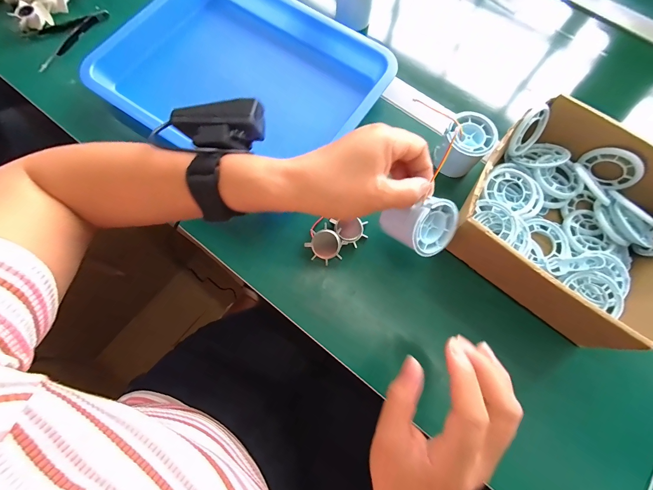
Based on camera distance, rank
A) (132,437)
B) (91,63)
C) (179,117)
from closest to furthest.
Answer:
(132,437), (179,117), (91,63)

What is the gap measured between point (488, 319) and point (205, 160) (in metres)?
0.345

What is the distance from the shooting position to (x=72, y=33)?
1.331 ft

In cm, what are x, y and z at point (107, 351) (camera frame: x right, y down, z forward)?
(-69.3, 33.7, 92.8)

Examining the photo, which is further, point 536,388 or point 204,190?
point 536,388

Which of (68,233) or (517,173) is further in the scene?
(517,173)

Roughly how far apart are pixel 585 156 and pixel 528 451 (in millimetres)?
365

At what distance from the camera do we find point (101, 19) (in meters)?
0.422

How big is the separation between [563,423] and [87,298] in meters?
0.993

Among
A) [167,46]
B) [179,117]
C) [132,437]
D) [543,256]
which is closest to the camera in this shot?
[132,437]

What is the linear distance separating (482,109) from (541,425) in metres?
0.419

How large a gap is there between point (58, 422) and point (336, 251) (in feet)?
0.799

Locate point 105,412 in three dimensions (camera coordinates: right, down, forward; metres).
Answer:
(-0.142, 0.107, 0.188)

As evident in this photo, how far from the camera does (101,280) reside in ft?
2.516

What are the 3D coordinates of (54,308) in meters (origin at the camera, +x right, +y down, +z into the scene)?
(-0.204, 0.048, 0.220)

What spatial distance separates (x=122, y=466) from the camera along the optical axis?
171 millimetres

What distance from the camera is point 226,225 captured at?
358 millimetres

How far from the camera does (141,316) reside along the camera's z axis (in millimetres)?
1000

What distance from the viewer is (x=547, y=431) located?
362 mm

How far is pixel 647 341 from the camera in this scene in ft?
0.794

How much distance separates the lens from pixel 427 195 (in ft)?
0.881

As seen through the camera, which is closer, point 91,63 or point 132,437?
point 132,437

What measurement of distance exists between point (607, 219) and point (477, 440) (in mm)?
305
